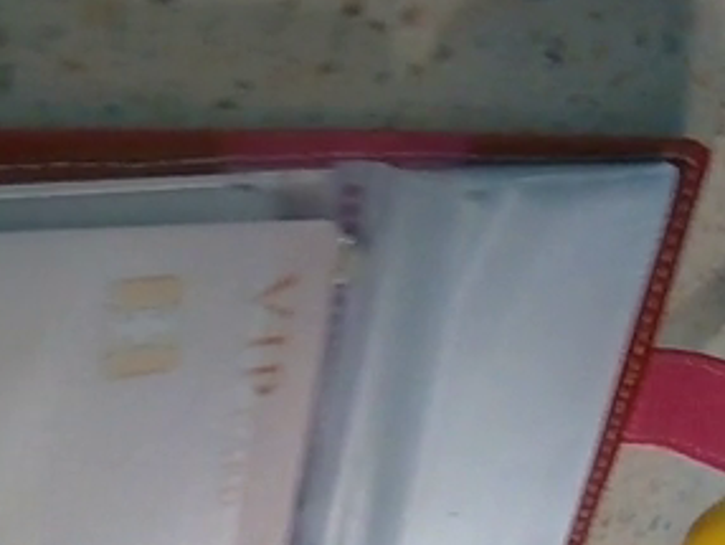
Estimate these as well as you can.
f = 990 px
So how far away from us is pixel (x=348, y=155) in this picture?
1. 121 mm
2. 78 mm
1. 121 mm
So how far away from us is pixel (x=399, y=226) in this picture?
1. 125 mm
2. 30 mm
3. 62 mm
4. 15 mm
1. 125 mm
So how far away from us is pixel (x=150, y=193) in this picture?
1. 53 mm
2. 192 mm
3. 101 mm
3. 101 mm
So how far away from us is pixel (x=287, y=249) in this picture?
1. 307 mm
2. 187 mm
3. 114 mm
3. 114 mm
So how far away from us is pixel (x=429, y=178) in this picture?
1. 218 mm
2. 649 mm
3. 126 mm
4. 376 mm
3. 126 mm
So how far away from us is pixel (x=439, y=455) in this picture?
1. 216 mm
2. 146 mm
2. 146 mm
